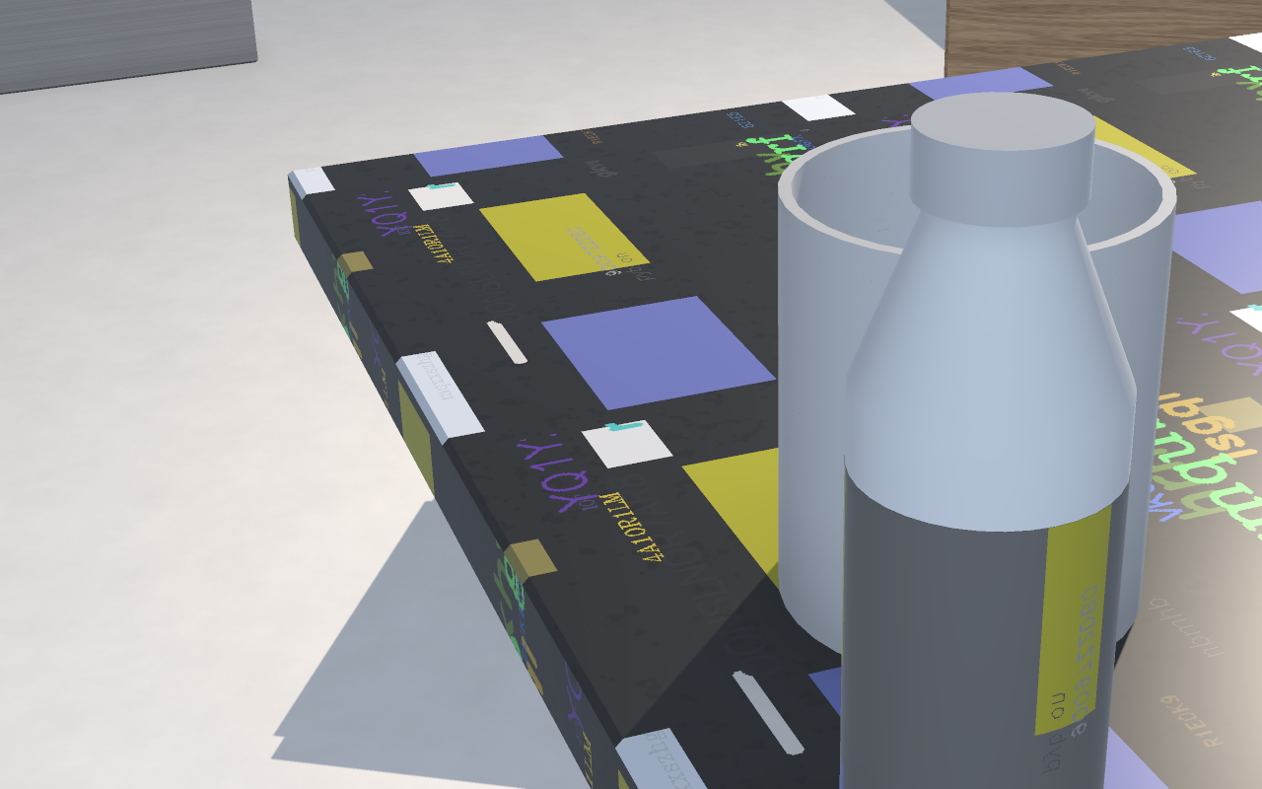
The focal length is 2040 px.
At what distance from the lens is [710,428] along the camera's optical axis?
1.917 feet

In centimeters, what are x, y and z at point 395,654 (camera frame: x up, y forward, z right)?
(-21.7, 170.2, -19.6)

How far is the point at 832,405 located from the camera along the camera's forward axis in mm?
453

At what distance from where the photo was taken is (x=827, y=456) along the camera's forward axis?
459mm

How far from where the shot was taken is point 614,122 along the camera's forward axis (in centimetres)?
291.8

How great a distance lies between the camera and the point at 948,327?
33.6 centimetres

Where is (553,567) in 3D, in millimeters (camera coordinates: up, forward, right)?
(-44, 518, -20)

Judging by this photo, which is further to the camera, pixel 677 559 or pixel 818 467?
pixel 677 559

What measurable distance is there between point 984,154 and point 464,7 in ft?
10.664

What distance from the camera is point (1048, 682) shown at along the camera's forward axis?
0.357m

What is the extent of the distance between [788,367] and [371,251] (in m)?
0.282

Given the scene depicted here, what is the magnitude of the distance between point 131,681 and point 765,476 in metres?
1.227

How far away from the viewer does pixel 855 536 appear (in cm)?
36.2

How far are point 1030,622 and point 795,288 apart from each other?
0.413 ft

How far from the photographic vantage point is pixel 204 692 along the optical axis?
166.1 cm

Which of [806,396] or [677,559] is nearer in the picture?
[806,396]

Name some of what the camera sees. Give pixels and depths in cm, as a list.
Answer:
- bottle (986, 468): 33.7 cm

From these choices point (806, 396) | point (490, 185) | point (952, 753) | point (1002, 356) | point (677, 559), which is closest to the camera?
point (1002, 356)
